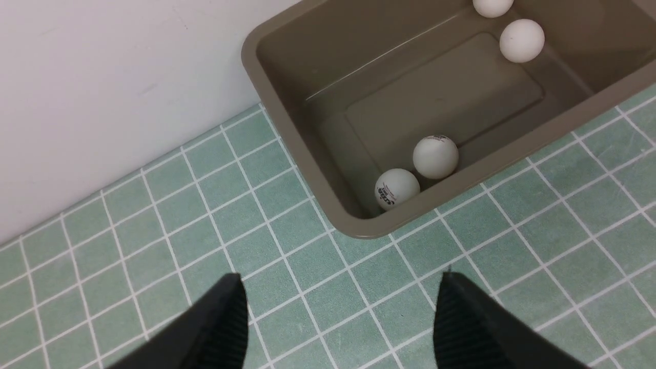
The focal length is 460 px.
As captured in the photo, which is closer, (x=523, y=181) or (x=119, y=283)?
(x=523, y=181)

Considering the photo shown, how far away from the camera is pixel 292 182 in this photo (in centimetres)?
45.9

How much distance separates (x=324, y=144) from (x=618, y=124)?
270 millimetres

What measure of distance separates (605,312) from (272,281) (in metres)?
0.27

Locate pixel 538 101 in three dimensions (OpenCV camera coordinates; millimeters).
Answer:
(198, -85, 441)

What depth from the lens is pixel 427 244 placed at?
0.41 m

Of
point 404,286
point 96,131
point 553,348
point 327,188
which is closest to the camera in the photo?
point 553,348

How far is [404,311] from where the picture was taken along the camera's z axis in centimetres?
39.2

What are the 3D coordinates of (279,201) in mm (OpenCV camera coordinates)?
(-50, 11, 453)

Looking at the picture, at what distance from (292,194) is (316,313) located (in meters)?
0.12

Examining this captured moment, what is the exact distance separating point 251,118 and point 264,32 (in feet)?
0.35

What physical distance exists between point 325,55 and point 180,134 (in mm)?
174

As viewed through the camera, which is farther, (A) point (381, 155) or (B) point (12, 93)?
(A) point (381, 155)

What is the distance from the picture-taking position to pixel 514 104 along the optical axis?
0.44m

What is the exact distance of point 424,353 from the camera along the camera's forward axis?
1.236ft

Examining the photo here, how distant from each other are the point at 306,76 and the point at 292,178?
10.5cm

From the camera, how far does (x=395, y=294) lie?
398 millimetres

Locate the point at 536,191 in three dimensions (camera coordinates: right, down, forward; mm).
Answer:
(182, 1, 410)

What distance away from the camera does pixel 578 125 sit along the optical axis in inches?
13.20

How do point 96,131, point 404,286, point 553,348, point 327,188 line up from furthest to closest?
point 96,131 > point 404,286 > point 327,188 > point 553,348

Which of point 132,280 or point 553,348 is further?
point 132,280

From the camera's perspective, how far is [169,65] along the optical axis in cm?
41.2

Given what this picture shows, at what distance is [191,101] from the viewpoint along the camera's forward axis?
46.0cm
